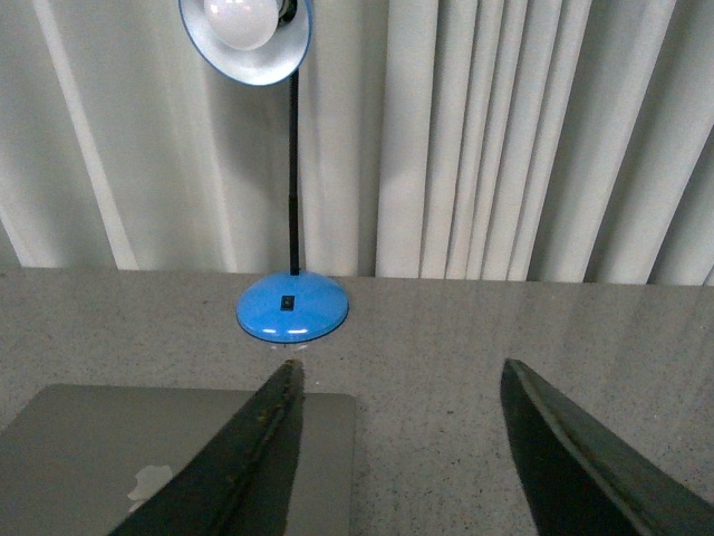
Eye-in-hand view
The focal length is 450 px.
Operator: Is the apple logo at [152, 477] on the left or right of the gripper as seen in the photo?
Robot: left
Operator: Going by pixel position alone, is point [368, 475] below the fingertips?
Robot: yes
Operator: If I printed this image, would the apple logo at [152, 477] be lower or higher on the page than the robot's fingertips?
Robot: lower
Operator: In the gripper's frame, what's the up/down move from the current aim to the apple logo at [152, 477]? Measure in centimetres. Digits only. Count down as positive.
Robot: +24.9
